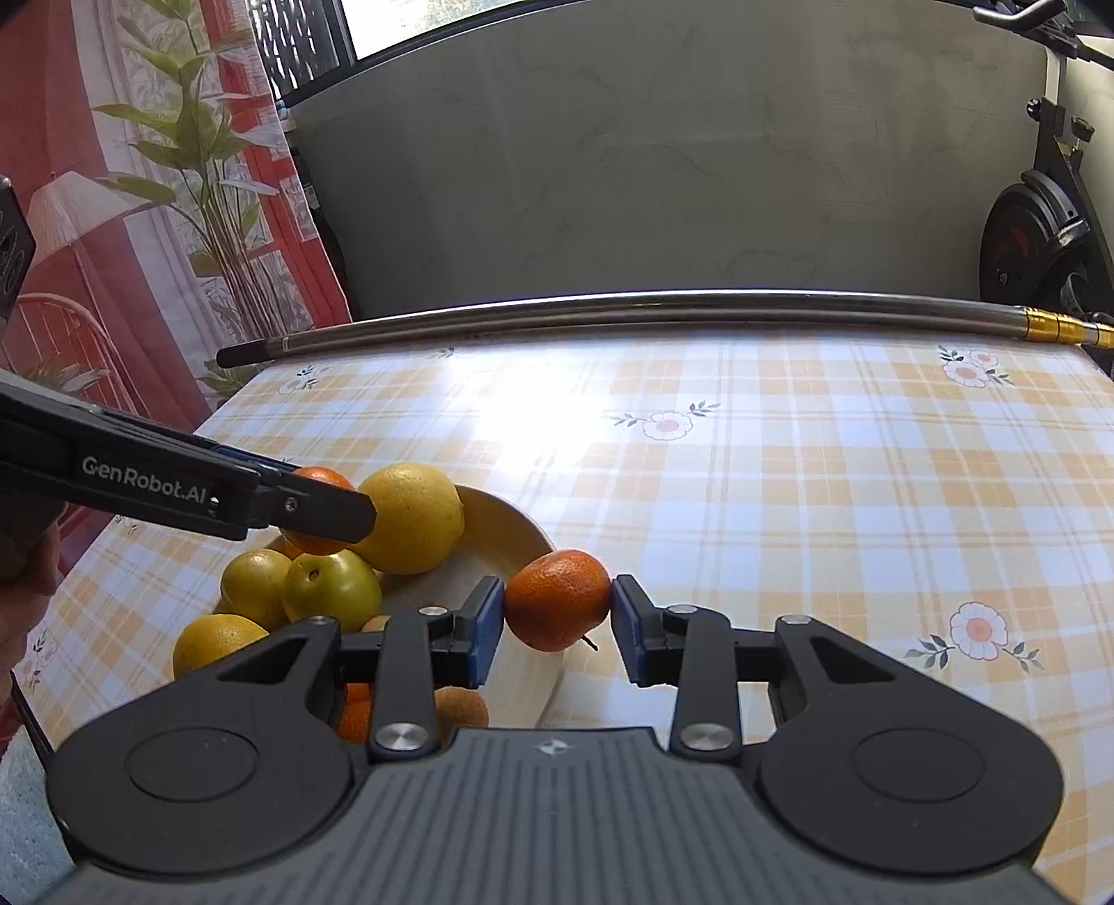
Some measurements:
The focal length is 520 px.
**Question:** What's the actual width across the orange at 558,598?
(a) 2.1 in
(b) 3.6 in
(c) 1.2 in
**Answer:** (c) 1.2 in

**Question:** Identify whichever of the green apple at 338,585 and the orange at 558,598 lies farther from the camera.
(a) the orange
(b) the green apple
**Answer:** (b) the green apple

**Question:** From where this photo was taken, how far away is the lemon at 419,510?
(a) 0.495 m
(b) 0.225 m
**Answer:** (b) 0.225 m

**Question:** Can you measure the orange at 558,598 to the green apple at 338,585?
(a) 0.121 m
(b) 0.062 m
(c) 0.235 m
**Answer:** (a) 0.121 m

